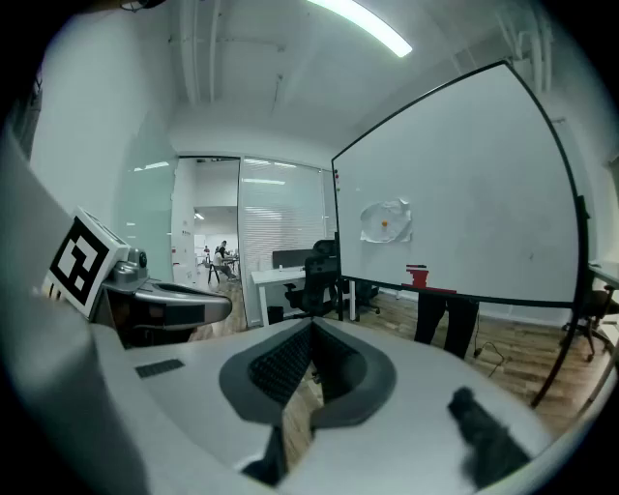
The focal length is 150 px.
| closer to viewer the spot at (309,172) vs the spot at (221,179) | The spot at (309,172). |
| the spot at (221,153) vs the spot at (397,287) depth delta | 3.7 feet. |
| the spot at (344,314) depth | 7.1 feet. |
| the spot at (190,186) camera distance | 9.5 feet. |
| range to the spot at (233,227) | 12.4 feet. |
